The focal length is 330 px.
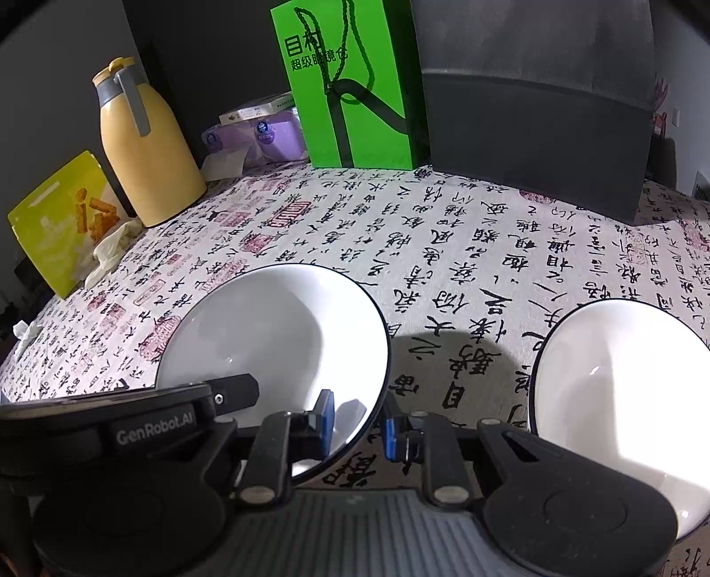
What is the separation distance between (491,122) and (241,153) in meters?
0.42

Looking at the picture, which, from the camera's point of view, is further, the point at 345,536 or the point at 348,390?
the point at 348,390

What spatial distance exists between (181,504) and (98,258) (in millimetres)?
577

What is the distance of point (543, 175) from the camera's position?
286 mm

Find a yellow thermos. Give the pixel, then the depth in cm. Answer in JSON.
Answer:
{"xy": [142, 147], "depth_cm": 39.2}

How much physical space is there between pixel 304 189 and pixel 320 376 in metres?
0.32

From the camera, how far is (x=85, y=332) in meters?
0.32

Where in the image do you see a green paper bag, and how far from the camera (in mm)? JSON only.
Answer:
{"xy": [355, 84], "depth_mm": 339}

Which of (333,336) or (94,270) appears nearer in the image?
(333,336)

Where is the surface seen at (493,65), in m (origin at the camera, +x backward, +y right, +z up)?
(-0.236, 0.138, 0.256)

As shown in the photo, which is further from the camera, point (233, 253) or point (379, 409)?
point (233, 253)

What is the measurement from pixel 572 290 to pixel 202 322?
0.25 metres

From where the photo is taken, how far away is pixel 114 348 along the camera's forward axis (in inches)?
11.16

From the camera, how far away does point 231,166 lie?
1.706 feet

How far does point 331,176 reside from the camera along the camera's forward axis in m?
0.43

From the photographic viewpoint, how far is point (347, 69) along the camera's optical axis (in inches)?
12.90

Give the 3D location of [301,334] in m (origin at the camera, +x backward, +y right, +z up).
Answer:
(-0.171, -0.029, -0.008)

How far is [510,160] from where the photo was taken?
0.30 meters

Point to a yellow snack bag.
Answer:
(62, 222)

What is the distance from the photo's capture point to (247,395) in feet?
0.53

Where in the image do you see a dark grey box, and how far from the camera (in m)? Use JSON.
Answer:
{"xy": [537, 102], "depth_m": 0.235}
